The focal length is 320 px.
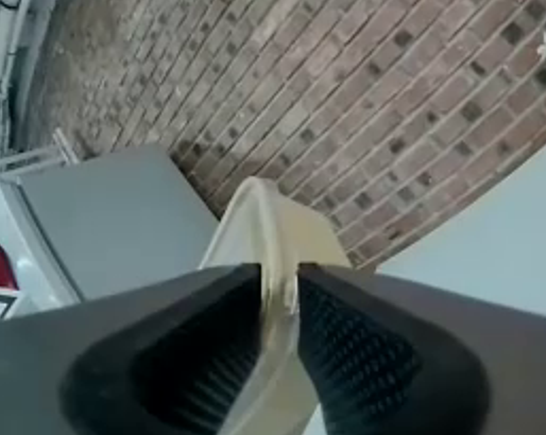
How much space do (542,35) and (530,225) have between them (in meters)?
0.41

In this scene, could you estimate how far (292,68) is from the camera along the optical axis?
769 millimetres

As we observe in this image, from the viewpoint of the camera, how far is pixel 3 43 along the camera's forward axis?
1.11 meters

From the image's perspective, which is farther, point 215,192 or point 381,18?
point 215,192

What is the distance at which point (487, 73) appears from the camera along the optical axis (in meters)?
0.56

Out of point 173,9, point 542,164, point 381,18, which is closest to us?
point 542,164

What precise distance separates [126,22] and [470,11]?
3.717 feet

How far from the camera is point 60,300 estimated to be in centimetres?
62.4

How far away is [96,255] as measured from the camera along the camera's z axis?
2.402 ft

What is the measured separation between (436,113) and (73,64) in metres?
1.52

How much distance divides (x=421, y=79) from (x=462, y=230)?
346 millimetres

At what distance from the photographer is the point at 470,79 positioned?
58.8cm

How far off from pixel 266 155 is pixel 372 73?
38.8 cm

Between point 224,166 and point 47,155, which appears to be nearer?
point 224,166

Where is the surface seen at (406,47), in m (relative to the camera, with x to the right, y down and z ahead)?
(0.309, -0.366, 0.617)

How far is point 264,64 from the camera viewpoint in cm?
79.9

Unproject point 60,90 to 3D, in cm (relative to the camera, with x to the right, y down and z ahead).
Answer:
(-109.4, -57.8, 136.9)

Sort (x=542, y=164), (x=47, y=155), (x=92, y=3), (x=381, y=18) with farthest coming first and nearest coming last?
(x=47, y=155) → (x=92, y=3) → (x=381, y=18) → (x=542, y=164)

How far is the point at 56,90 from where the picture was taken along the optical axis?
1.39 m

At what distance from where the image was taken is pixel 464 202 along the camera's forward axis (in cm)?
71.9

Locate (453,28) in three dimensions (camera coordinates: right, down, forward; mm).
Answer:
(400, -383, 552)

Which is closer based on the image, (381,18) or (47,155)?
(381,18)

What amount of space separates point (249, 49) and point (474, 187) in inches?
27.10
